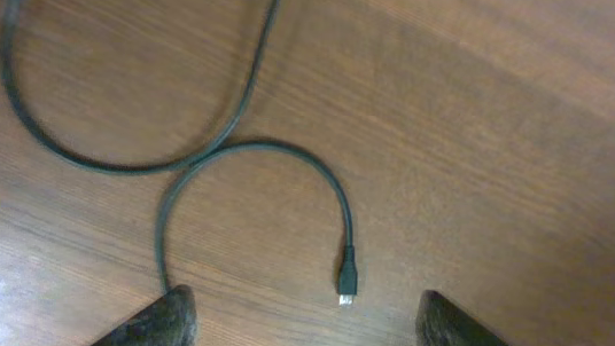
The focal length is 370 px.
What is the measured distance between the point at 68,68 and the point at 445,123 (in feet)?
0.978

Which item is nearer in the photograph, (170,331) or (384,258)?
(170,331)

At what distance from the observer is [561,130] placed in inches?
12.45

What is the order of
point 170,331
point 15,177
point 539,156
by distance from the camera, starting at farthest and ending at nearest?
point 539,156
point 15,177
point 170,331

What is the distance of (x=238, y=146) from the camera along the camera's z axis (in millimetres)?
292

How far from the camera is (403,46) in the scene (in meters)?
0.303

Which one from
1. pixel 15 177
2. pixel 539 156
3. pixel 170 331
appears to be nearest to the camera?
pixel 170 331

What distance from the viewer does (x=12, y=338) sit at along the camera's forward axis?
280 millimetres

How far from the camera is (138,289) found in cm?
28.7

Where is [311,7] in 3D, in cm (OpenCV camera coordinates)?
(0.3, -13.2, 29.7)

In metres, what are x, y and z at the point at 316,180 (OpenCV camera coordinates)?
(0.007, 0.006, 0.299)

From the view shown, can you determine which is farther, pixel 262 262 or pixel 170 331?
pixel 262 262

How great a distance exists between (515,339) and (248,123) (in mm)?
292

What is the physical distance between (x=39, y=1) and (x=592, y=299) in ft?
1.684

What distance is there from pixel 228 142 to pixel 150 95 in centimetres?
6.9

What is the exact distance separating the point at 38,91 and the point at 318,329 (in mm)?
283

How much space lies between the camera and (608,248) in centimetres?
32.1

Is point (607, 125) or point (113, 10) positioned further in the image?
point (607, 125)

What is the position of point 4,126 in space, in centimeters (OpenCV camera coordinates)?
(-22.5, -3.4, 27.8)

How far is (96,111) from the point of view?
28.4cm

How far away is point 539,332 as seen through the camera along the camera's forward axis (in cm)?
31.7

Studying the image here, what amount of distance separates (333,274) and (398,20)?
0.702 ft

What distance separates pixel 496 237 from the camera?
0.312 meters
